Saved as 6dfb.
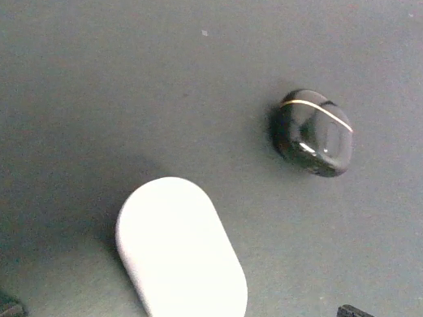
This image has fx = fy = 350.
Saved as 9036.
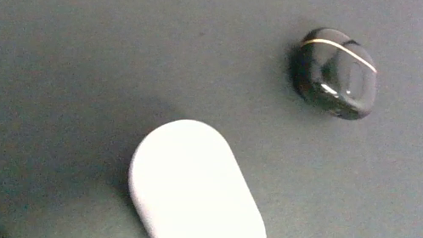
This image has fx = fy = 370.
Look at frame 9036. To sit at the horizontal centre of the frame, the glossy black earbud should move left.
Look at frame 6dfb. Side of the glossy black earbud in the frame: right.
